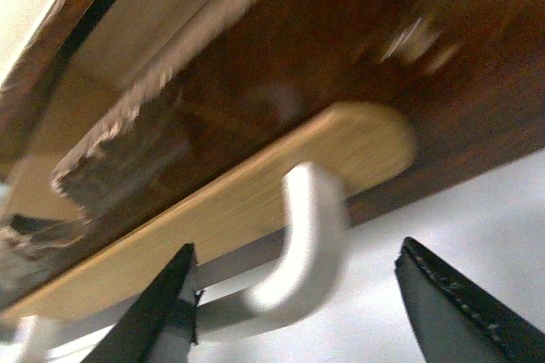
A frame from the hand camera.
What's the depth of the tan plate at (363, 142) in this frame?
0.10 m
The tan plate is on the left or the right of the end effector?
right
